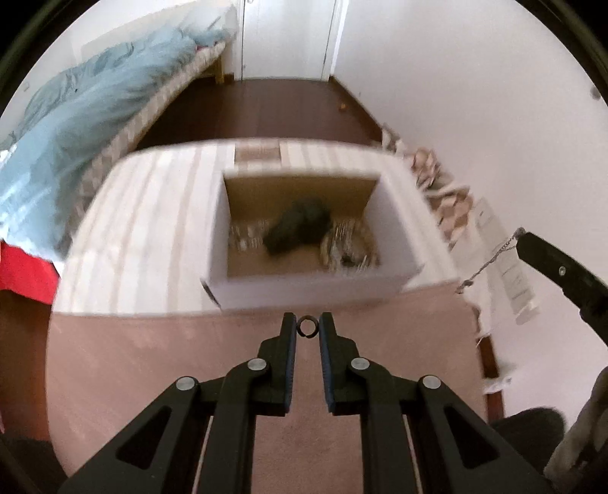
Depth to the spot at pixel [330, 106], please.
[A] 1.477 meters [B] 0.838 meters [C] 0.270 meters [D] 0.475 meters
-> A
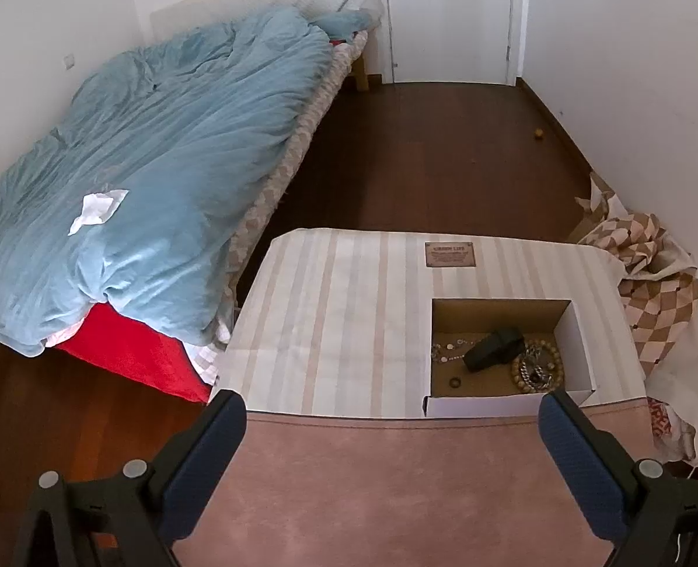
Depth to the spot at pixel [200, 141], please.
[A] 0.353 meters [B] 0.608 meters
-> B
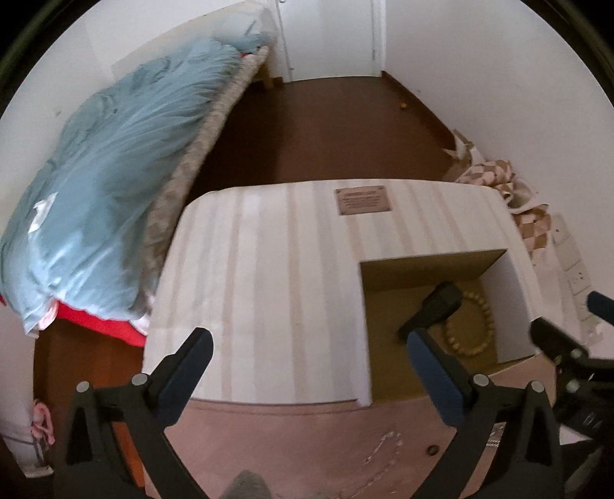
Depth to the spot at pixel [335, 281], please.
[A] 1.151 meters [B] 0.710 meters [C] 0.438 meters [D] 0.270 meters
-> D
